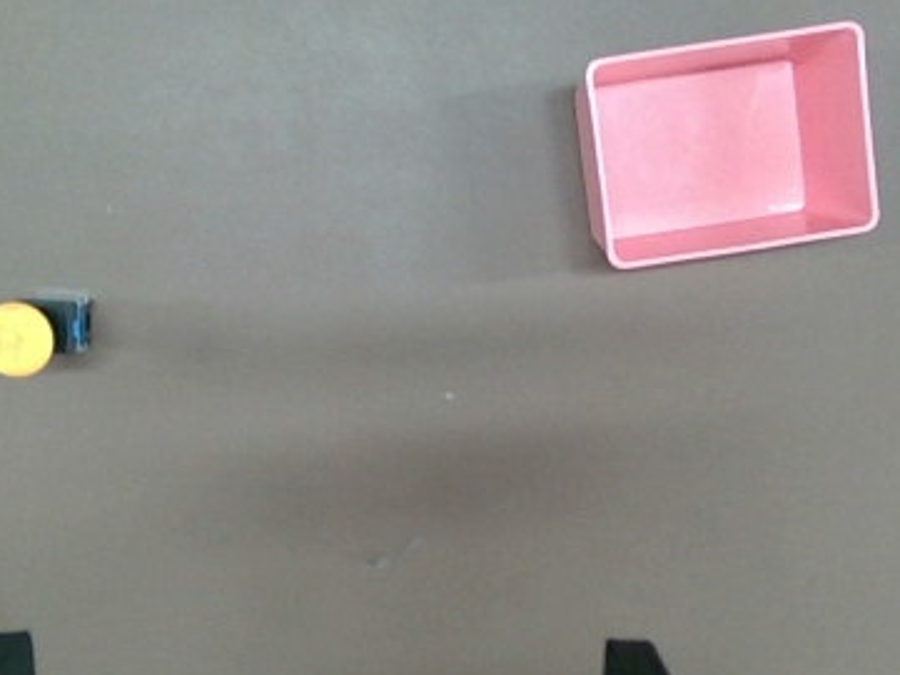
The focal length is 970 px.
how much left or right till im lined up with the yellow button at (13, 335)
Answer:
Left 18.1cm.
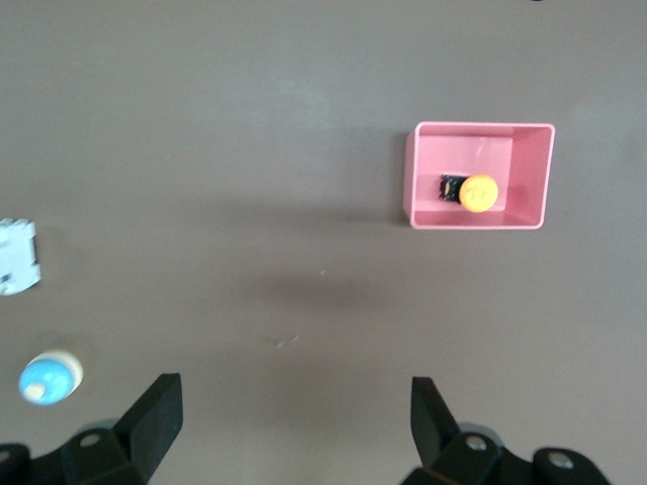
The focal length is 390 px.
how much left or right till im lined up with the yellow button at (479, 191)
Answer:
Right 16.9cm.
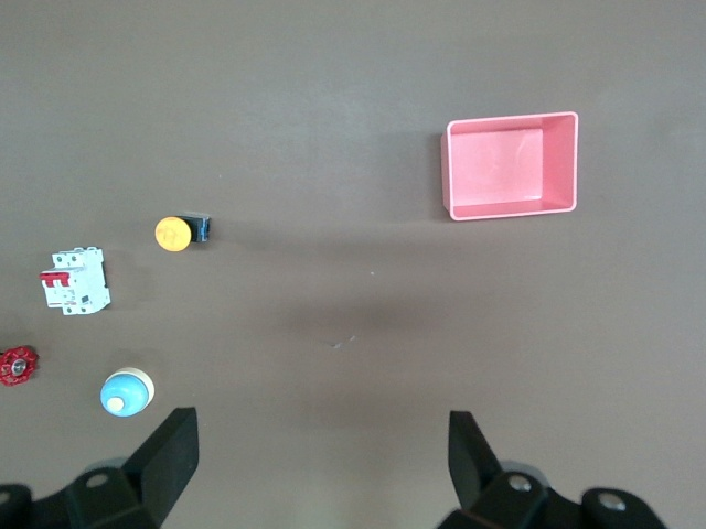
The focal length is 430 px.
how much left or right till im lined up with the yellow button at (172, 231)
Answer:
Left 18.9cm.
